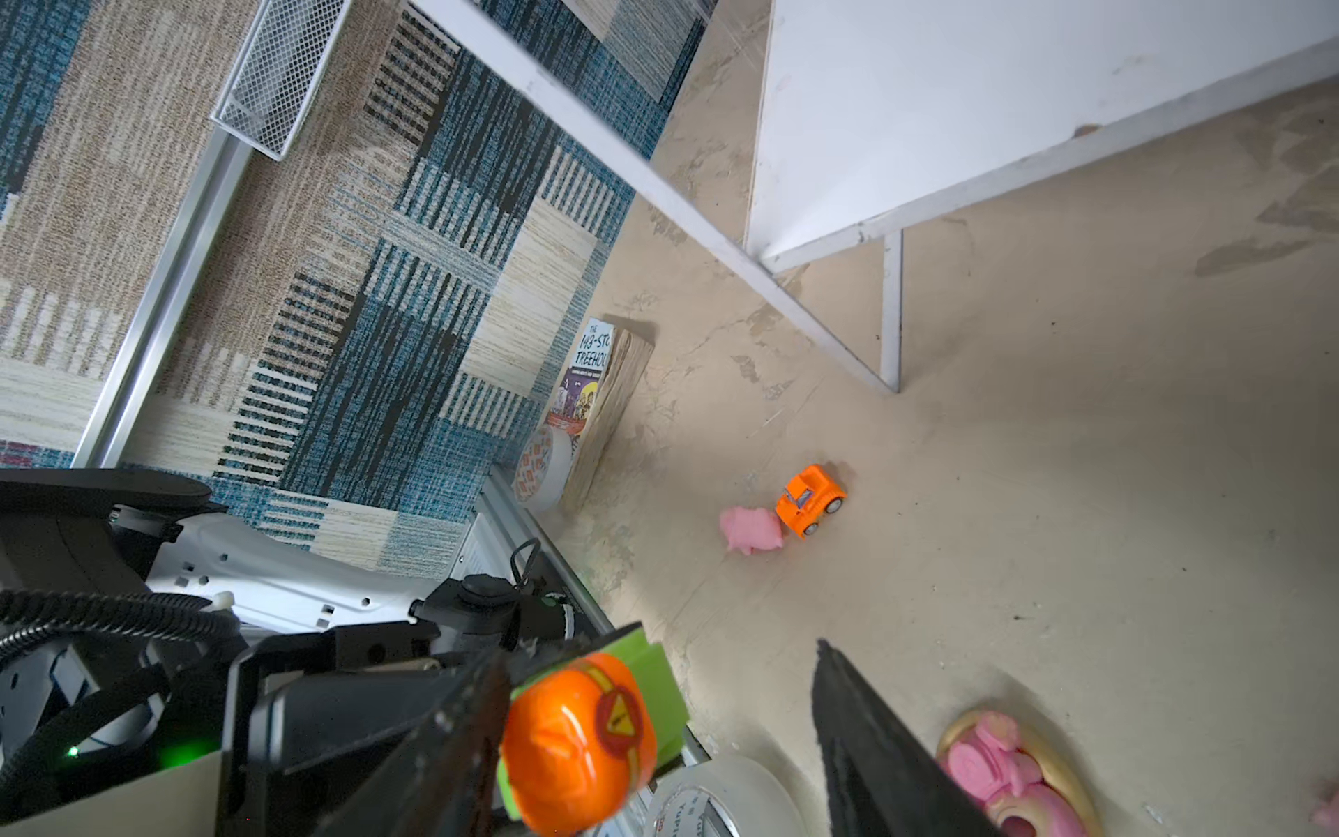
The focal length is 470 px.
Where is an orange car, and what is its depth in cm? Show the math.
Location: (811, 498)
Edges: (784, 523), (831, 478)
Size in pixels = √((831 − 784)² + (523 − 478)²) = 65 px
Physical size ≈ 4.2 cm
Distance = focal length × physical size / size in pixels = 470 × 4.2 / 65 = 30.4 cm
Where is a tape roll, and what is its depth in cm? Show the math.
Location: (732, 786)
Edges: (653, 795), (788, 795)
Size in pixels = 788 − 653 = 135 px
Physical size ≈ 8.4 cm
Distance = focal length × physical size / size in pixels = 470 × 8.4 / 135 = 29.2 cm
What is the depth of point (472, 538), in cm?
70.6
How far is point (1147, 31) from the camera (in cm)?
12.6
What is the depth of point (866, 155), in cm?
18.1
